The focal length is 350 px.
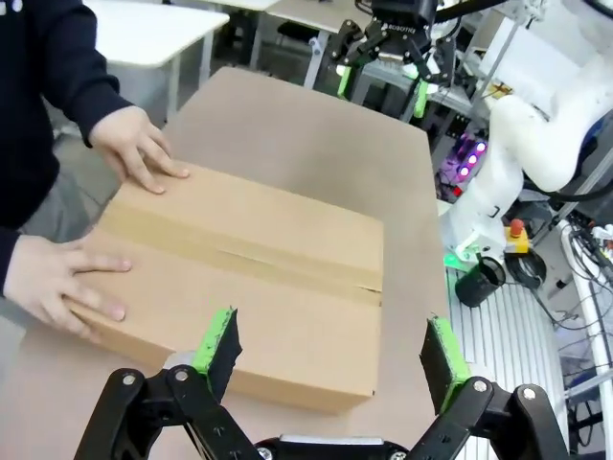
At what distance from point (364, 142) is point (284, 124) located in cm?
18.7

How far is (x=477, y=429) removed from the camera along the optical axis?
8.8 cm

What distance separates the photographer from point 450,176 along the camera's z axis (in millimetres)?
2118

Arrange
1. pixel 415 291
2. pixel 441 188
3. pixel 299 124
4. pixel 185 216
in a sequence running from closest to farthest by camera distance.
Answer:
pixel 185 216, pixel 415 291, pixel 299 124, pixel 441 188

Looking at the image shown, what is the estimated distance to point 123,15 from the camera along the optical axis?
3.378 ft

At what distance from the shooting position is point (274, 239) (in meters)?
0.415

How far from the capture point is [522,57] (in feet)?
4.432

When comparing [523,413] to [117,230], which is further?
[117,230]

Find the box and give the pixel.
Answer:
(248, 278)

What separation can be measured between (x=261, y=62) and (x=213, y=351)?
292.5 centimetres

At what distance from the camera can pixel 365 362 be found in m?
0.346

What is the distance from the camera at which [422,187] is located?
73.1 cm

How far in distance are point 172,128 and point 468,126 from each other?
1.799 metres

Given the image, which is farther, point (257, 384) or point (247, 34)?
point (247, 34)

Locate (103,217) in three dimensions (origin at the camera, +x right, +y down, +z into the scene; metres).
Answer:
(-0.244, -0.022, 0.370)

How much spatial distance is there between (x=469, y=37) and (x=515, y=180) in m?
2.250

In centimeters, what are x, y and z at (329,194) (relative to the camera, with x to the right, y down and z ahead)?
(4.2, -7.7, 64.3)

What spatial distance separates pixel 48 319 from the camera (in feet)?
0.968
